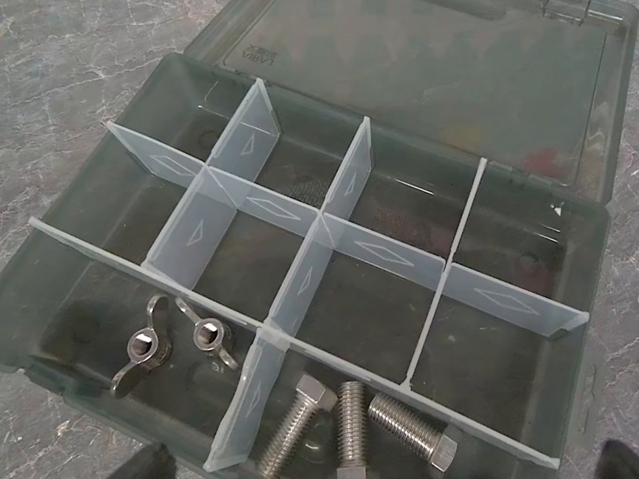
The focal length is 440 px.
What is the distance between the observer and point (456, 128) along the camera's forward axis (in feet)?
1.018

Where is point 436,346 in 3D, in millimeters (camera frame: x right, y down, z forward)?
(71, 59, 255)

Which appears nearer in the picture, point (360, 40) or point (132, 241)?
point (132, 241)

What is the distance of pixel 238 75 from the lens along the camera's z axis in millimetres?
296

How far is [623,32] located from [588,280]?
8.93 inches

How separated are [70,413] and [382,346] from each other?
0.184 metres

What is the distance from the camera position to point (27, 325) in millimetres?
284

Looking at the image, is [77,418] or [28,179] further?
[28,179]

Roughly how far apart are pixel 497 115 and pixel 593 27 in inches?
4.72

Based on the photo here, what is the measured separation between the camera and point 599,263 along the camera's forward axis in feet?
0.688

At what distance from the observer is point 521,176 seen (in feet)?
0.784

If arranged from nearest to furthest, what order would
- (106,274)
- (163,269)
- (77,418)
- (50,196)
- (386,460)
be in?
(386,460) < (163,269) < (77,418) < (106,274) < (50,196)

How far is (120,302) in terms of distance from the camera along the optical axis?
29.9cm

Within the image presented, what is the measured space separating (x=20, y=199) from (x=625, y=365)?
414mm

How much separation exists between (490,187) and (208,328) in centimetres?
18.5

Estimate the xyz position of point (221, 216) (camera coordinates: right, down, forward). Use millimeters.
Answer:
(-60, -14, 292)

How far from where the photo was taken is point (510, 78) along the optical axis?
31.8cm

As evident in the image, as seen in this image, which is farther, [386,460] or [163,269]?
[163,269]

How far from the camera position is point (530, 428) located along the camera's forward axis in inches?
8.94

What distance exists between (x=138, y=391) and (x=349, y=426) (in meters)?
0.127

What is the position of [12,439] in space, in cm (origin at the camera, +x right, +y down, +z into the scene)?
(-17.0, 10.6, 28.0)

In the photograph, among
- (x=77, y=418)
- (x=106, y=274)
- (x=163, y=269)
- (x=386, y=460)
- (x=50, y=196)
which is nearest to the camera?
(x=386, y=460)

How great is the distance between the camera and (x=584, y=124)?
295mm
